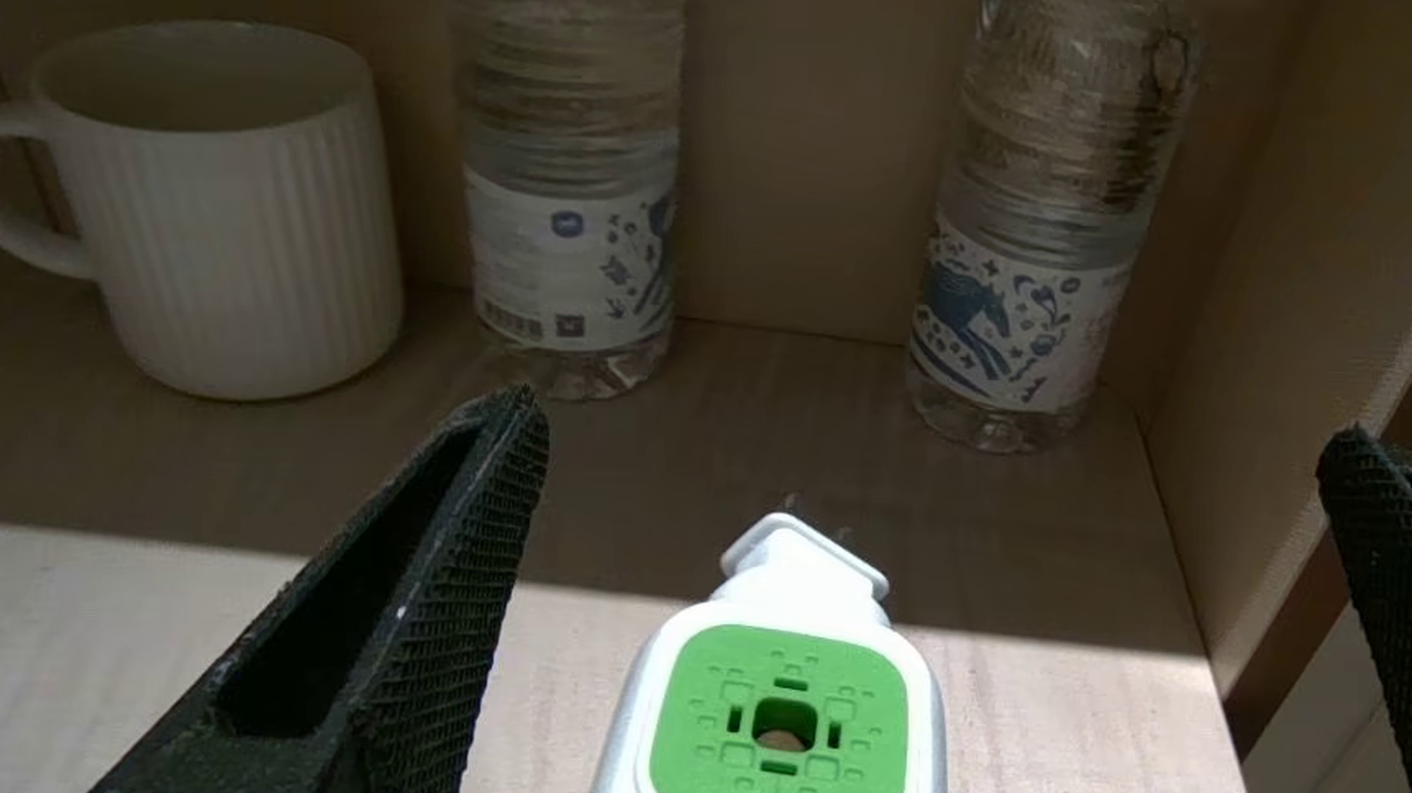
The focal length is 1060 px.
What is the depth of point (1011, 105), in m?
0.300
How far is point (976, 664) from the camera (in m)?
0.291
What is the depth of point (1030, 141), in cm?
30.0
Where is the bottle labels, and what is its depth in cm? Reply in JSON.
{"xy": [1001, 310], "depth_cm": 33.0}
